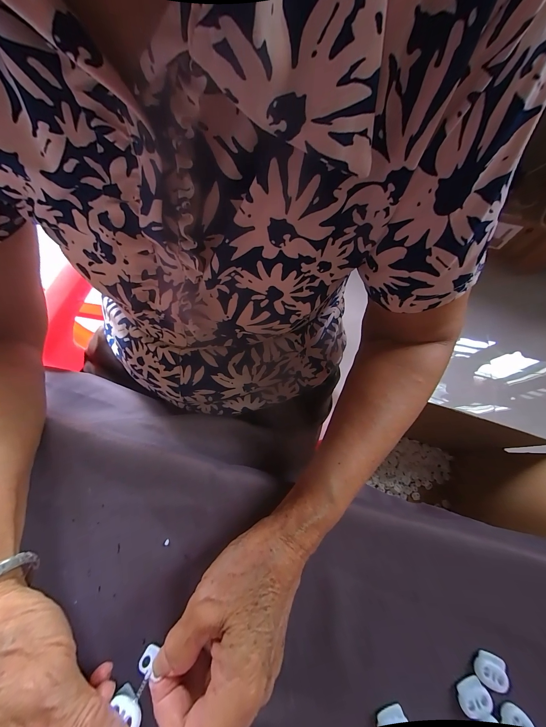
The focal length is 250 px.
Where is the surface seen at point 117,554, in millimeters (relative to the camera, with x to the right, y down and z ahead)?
(-127, 157, 206)

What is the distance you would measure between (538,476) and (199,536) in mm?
714

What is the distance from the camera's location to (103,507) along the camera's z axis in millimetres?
217

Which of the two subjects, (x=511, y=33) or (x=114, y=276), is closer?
(x=511, y=33)

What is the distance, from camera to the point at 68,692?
5.22 inches

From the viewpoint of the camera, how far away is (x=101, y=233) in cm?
17.1

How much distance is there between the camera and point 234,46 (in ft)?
0.29

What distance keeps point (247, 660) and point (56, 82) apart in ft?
0.99

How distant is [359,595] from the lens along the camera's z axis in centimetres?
20.5

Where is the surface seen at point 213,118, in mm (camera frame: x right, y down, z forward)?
(-29, -119, 122)

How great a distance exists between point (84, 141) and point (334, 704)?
15.31 inches

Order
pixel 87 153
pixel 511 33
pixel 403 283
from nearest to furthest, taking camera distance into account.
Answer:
pixel 511 33 → pixel 87 153 → pixel 403 283

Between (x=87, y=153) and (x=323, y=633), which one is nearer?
(x=87, y=153)

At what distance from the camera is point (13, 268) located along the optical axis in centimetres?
23.1

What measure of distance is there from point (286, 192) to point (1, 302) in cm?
27.7

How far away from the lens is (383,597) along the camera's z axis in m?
0.21

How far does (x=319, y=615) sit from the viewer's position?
0.20 m

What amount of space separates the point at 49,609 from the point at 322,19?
322 millimetres

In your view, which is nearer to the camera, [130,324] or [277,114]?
[277,114]

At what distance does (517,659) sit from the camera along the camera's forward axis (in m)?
0.19

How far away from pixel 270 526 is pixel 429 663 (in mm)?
167

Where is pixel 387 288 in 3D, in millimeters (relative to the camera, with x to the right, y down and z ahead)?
(92, -60, 201)

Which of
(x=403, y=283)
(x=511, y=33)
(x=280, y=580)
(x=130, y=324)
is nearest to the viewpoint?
(x=511, y=33)
